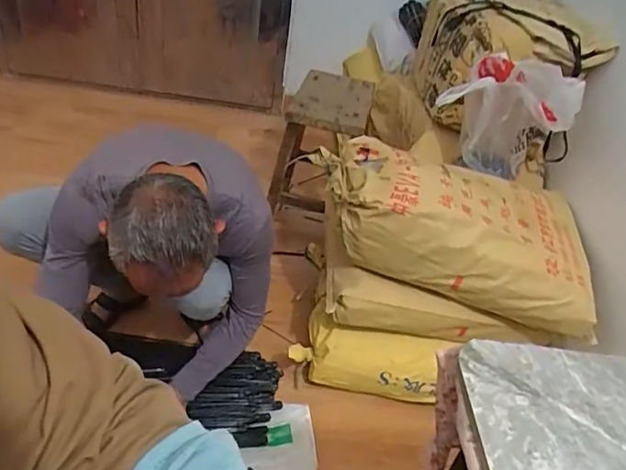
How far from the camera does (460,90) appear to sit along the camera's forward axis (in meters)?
1.355

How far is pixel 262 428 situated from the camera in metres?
1.253

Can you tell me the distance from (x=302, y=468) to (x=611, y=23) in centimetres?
138.2

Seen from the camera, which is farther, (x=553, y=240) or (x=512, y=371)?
(x=553, y=240)

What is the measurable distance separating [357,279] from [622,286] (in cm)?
106.7

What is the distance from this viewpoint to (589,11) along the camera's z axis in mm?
1438

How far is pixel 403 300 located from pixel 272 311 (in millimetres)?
484

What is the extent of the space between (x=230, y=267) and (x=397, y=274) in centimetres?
39.7

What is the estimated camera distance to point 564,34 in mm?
1425

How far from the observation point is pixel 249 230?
1030 mm

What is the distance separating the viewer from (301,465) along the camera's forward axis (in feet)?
3.810

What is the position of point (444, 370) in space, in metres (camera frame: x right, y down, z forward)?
(0.127, 0.130, 0.501)

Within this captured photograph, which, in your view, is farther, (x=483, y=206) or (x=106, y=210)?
(x=483, y=206)

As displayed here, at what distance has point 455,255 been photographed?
1175 mm

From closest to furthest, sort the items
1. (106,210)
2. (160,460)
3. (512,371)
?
(160,460) → (512,371) → (106,210)

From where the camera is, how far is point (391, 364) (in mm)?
1317

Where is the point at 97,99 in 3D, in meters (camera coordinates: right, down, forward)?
(-1.099, -0.692, 2.658)

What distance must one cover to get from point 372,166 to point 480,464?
894 mm

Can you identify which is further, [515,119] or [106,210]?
[515,119]

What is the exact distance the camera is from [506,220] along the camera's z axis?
48.75 inches

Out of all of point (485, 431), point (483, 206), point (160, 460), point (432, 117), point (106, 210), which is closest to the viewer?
point (160, 460)

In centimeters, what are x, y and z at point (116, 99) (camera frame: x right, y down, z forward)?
(-98.6, -67.8, 260.5)

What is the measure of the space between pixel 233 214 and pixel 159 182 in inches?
9.20
